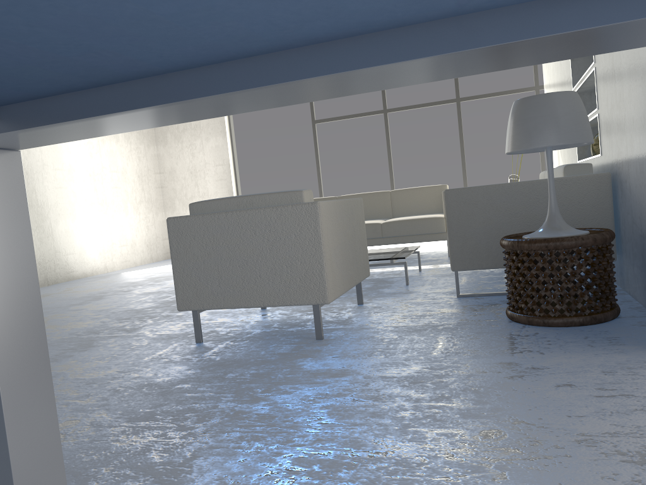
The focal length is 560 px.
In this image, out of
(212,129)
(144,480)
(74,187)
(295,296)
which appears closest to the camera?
(144,480)

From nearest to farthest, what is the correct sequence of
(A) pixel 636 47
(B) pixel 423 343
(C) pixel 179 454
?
(A) pixel 636 47
(C) pixel 179 454
(B) pixel 423 343

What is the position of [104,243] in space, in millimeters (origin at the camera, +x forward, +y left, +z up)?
(7193, 2811, -12)

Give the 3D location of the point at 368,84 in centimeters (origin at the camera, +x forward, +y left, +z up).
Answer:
(69, -6, 19)

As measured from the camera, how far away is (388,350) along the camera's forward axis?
2.13 m

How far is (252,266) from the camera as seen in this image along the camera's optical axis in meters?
2.46

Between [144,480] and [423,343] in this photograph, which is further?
[423,343]

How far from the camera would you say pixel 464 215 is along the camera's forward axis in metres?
2.94

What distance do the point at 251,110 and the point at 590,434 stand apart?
1056 mm

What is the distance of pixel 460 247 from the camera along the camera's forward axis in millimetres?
2964

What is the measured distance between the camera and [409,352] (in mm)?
2075

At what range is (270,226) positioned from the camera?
2.42 metres

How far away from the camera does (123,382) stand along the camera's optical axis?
2079mm

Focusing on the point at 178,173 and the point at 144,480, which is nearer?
the point at 144,480

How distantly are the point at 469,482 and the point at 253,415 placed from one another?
69 centimetres

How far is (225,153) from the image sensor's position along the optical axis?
8120mm

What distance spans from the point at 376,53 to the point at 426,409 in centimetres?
114

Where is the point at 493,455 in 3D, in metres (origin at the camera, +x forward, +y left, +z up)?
(1.21, -0.37, -0.46)

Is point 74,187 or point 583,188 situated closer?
point 583,188

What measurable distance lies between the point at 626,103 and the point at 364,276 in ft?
4.78

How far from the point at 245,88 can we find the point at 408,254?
124 inches

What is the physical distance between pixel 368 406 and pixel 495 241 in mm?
1606

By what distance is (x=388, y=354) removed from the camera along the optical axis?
2.08m
